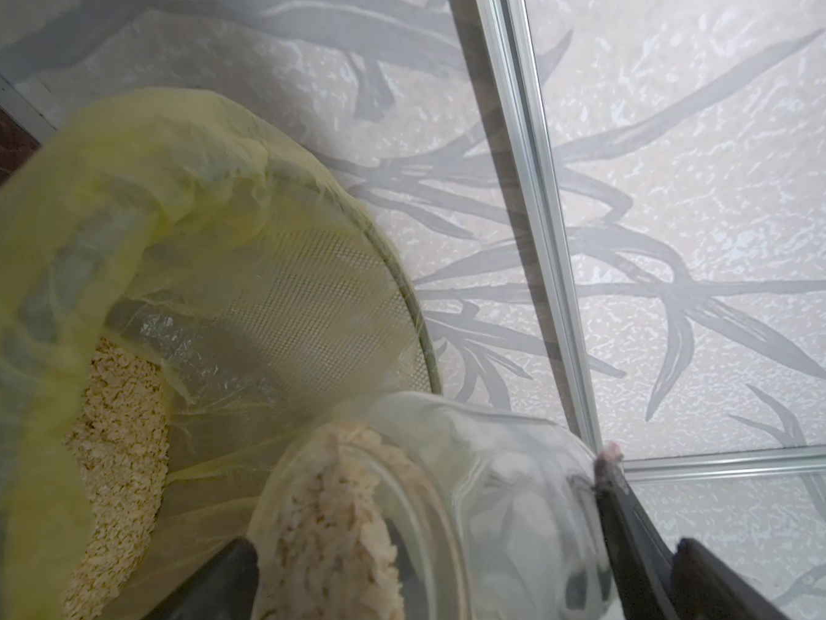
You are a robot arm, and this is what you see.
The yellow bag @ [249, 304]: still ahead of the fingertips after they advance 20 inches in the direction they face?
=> no
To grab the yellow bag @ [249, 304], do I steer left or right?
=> left
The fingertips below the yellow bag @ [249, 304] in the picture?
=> yes
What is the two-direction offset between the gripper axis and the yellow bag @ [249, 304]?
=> left 6.1 inches, down 1.3 inches
